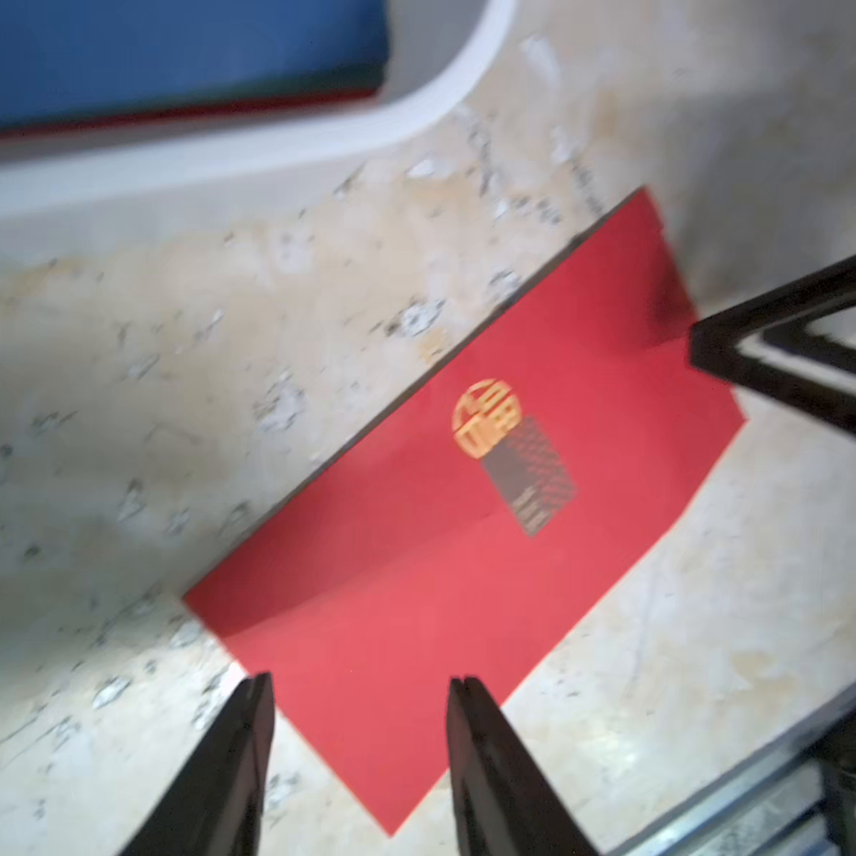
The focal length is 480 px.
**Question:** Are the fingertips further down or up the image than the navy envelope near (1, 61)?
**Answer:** Down

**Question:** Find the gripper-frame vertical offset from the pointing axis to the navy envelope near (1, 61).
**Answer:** Up by 10.8 cm

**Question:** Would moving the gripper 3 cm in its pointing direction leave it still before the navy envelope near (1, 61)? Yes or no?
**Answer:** Yes

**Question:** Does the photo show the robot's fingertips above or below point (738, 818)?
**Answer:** Above

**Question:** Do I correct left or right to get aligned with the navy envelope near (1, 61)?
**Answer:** Left

